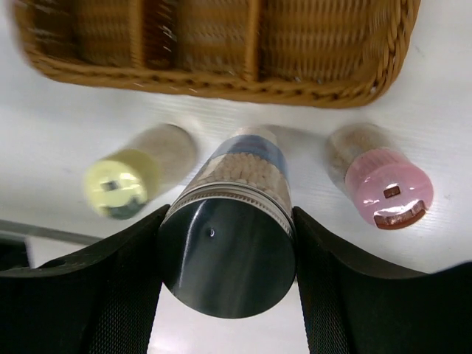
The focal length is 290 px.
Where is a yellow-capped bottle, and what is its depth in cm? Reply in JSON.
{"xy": [123, 181], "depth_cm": 20.3}
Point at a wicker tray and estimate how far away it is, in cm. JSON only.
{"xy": [320, 53], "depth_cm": 24.6}
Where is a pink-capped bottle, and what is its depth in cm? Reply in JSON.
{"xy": [389, 189], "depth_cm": 17.9}
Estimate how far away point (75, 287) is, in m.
0.07
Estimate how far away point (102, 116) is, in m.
0.30
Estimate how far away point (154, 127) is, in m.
0.29
